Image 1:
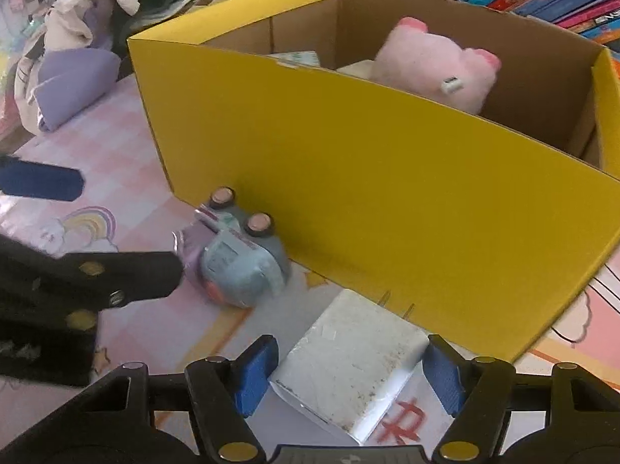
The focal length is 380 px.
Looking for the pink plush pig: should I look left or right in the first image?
right
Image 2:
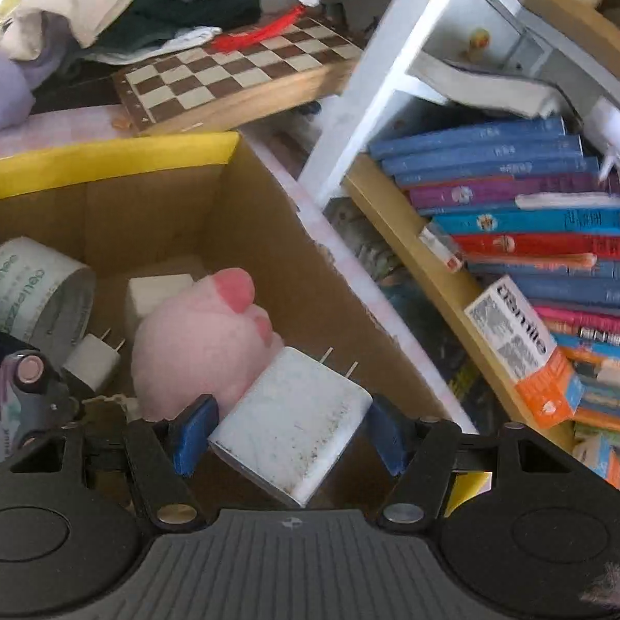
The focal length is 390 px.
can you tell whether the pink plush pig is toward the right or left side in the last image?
left
